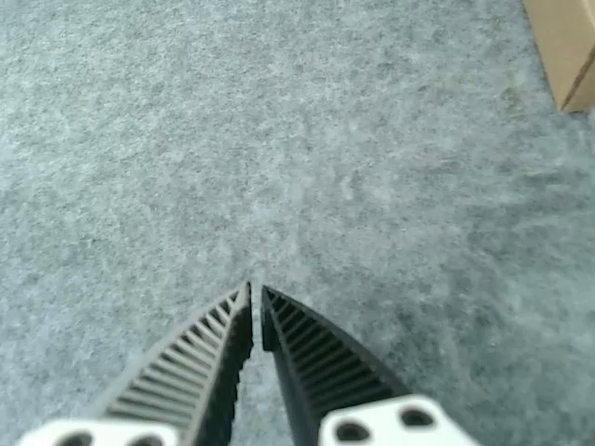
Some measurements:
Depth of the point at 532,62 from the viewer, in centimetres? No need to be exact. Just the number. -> 19
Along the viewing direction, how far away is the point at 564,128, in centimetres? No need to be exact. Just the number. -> 17
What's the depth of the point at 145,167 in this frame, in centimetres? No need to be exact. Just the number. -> 20
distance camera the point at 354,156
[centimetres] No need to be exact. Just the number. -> 19
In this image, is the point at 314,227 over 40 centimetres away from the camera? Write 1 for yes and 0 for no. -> 0
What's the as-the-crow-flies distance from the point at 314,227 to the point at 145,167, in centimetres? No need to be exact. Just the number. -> 9
